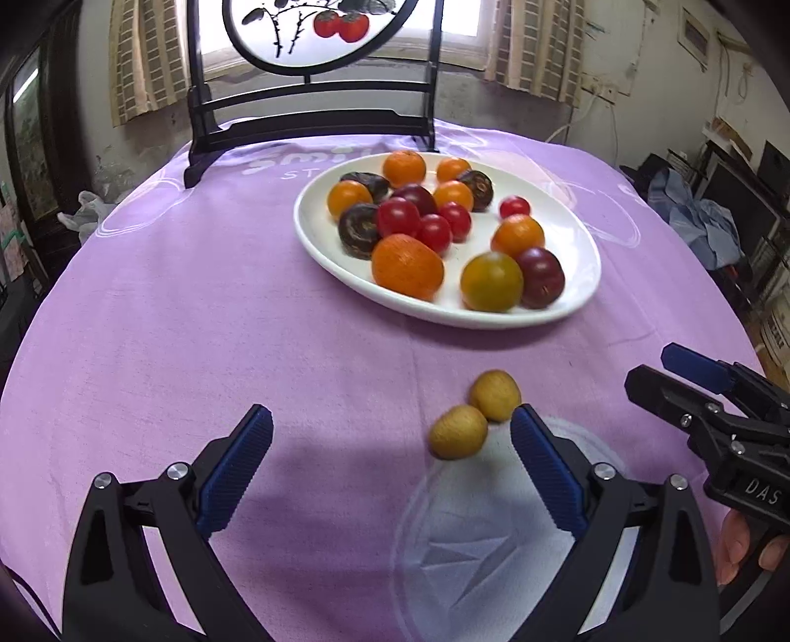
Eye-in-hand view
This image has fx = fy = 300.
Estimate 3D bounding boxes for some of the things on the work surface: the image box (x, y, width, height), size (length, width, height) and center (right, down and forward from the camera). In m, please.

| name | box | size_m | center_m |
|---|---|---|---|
| small brown potato | [428, 405, 60, 55] | [0.026, 0.022, 0.019] | [0.029, 0.054, 0.136] |

